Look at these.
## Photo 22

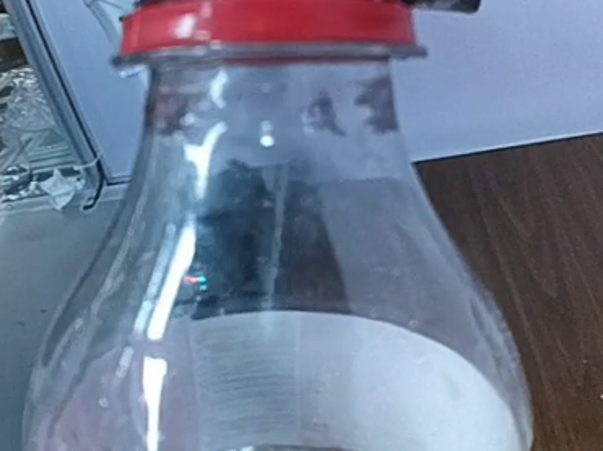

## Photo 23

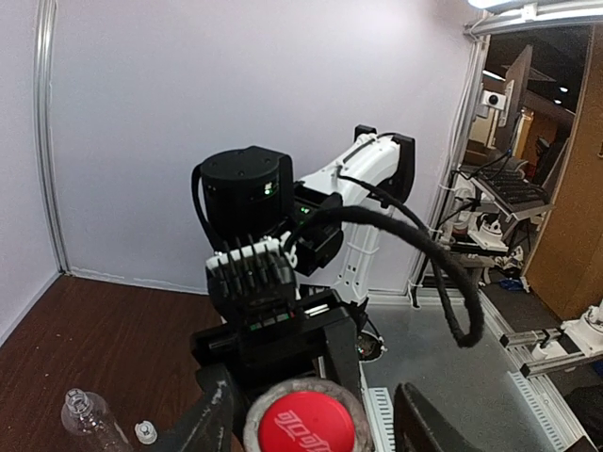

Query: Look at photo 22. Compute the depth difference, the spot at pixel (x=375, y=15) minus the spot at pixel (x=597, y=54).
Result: About -57.0 cm.
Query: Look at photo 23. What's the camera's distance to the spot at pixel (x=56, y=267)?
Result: It's about 71.4 cm away.
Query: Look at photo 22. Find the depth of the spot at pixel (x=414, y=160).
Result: I'd estimate 73.7 cm.
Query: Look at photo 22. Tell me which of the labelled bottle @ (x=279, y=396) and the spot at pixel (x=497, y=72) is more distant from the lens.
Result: The spot at pixel (x=497, y=72) sits farther back.
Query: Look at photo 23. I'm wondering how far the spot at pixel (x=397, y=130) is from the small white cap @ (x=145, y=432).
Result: It comes to 76.4 cm.
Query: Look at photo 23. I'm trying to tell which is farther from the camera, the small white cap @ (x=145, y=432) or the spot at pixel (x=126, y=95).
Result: It's the spot at pixel (x=126, y=95).
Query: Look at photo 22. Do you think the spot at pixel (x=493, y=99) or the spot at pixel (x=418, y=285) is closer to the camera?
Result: Closer: the spot at pixel (x=418, y=285)
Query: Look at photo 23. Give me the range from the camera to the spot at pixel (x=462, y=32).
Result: Looks like 57.1 cm.
